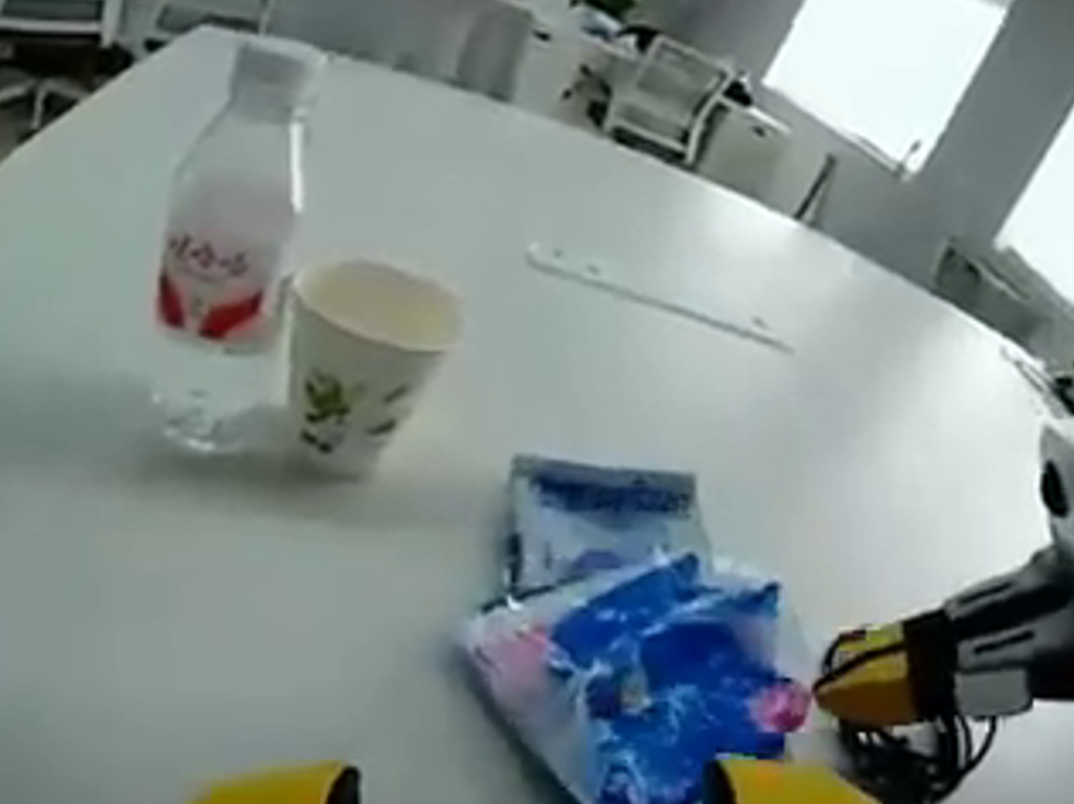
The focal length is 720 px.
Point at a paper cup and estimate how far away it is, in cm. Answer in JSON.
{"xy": [366, 362], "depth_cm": 27.7}
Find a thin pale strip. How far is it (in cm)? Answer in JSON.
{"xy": [656, 298], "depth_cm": 64.2}
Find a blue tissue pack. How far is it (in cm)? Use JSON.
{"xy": [656, 683], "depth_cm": 27.0}
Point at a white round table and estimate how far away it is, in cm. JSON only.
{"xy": [1, 631], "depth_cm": 19.6}
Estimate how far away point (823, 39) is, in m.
3.785
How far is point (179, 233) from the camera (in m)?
0.230
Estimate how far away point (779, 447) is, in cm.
52.1
